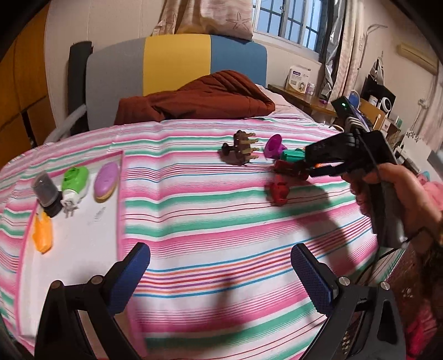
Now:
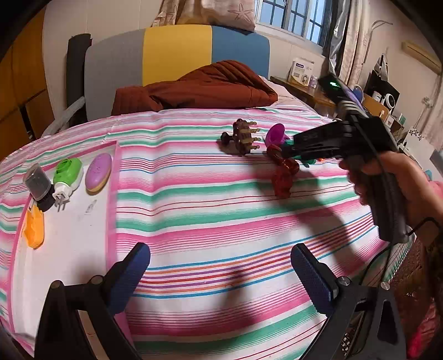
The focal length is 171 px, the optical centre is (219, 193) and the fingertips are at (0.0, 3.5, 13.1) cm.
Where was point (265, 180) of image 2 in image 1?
[264, 188]
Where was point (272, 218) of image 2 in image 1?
[271, 223]
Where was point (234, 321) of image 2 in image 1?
[237, 316]
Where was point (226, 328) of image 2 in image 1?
[230, 323]
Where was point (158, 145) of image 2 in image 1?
[162, 155]
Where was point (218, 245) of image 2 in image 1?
[221, 248]
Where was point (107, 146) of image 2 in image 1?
[113, 155]
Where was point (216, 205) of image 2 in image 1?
[218, 211]
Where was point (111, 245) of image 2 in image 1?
[120, 250]
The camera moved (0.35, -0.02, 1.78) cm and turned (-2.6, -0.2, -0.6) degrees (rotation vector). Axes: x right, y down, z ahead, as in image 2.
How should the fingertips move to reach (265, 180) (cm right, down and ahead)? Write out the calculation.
Match in image 1: (264, 188)
Lens distortion: small
Corrected for the turn = (264, 188) rotated by (2.6, 0.2, 0.6) degrees = (265, 181)
Parallax in y = 181 - 180 = 1 px, too small to triangulate
Depth ~ 25.6 cm
Right of the camera ~ 7.0 cm
Down from the camera ~ -2.1 cm
Offset = (right, down, depth) - fingertips = (7.0, -2.1, 25.6) - (0.0, 3.5, 13.1) = (7.0, -5.6, 12.5) cm
Is that point where the fingertips would close? no
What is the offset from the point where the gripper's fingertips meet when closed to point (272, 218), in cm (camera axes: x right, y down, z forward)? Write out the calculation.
Match in image 1: (271, 223)
Lens distortion: small
Corrected for the turn = (271, 223) rotated by (2.6, 0.2, 0.6) degrees = (271, 216)
Parallax in y = 216 - 218 = -2 px, too small to triangulate
Depth ~ 20.8 cm
Right of the camera ~ 6.7 cm
Down from the camera ~ 3.1 cm
Offset = (right, down, depth) - fingertips = (6.7, 3.1, 20.8) - (0.0, 3.5, 13.1) = (6.7, -0.4, 7.7) cm
Is that point where the fingertips would close? no
